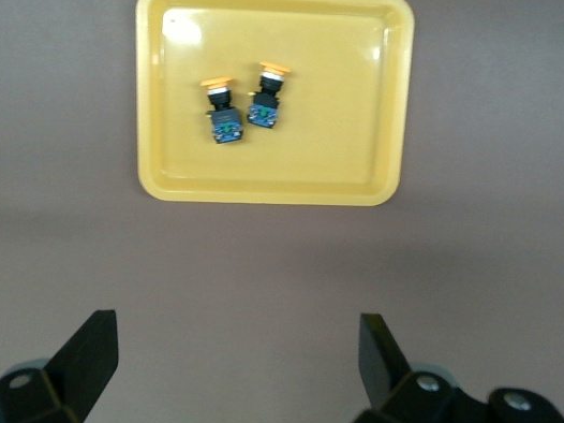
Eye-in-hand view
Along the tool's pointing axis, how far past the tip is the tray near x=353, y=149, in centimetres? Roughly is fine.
40

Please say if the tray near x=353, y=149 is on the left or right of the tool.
right

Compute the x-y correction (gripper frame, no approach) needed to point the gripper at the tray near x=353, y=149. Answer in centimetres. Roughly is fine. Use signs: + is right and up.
13, 4

